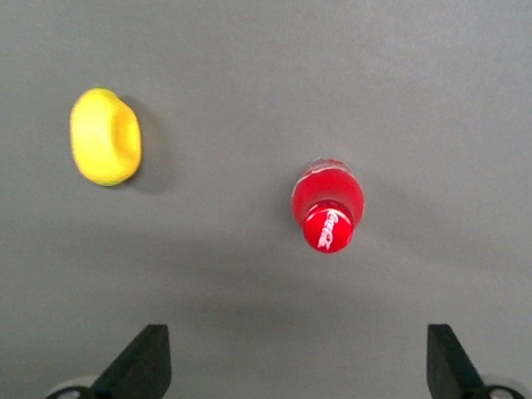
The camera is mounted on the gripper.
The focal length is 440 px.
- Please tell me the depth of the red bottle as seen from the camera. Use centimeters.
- 23.2 cm
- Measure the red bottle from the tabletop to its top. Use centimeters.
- 18.8 cm
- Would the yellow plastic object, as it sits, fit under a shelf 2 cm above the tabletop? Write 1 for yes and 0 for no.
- 0
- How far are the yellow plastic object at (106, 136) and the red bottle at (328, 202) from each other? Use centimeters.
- 22.3 cm
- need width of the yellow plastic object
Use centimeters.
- 5.5 cm
